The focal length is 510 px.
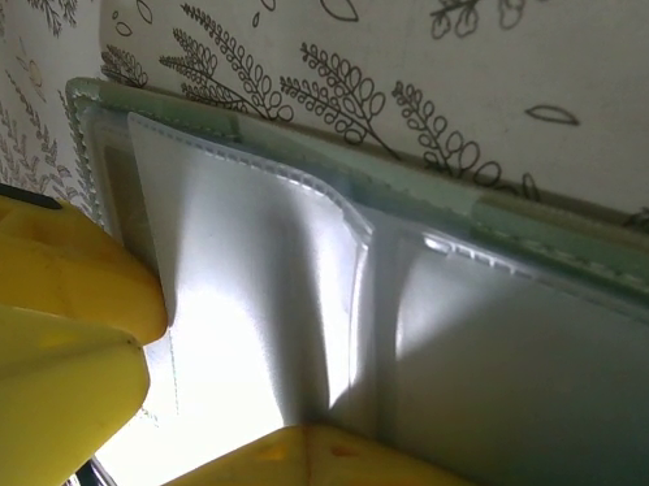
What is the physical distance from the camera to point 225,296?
95 mm

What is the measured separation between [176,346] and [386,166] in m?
0.079

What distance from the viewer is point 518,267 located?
54 millimetres

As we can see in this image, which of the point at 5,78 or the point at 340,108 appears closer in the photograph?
the point at 340,108

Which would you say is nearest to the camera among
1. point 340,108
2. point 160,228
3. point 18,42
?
point 340,108

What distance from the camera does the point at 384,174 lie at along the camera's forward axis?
6.3 cm

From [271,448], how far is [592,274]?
2.13 inches

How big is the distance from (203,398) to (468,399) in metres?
0.075

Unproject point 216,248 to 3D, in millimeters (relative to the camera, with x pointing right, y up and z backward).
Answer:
(-20, -1, -92)

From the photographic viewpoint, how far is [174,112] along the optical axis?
9.2cm

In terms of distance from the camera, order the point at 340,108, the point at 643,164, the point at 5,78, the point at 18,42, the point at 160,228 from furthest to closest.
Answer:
1. the point at 5,78
2. the point at 18,42
3. the point at 160,228
4. the point at 340,108
5. the point at 643,164

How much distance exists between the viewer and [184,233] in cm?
9.8

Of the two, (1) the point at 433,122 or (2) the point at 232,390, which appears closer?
(1) the point at 433,122

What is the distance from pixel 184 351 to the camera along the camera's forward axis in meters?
0.118

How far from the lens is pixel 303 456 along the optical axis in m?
0.076

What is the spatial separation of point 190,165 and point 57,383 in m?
0.041

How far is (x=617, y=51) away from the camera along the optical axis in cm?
4.4

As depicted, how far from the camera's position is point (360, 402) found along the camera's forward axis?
7.9 cm

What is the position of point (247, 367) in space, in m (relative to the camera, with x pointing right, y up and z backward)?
(-0.015, -0.025, -0.099)

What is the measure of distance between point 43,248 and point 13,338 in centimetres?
3.3

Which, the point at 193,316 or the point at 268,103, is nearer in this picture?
the point at 268,103

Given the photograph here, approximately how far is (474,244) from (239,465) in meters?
0.047

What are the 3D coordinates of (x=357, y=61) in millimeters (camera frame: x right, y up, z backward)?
(4, 22, -64)
